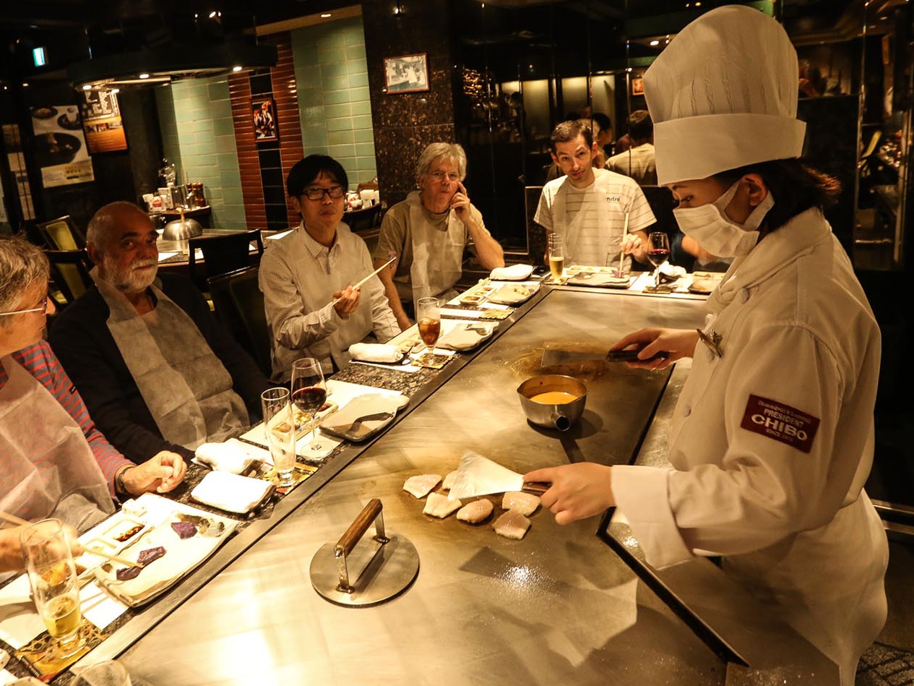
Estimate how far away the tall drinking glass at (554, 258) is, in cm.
314.1
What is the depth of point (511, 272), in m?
3.432
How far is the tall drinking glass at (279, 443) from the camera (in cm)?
163.5
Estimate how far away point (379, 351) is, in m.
2.422
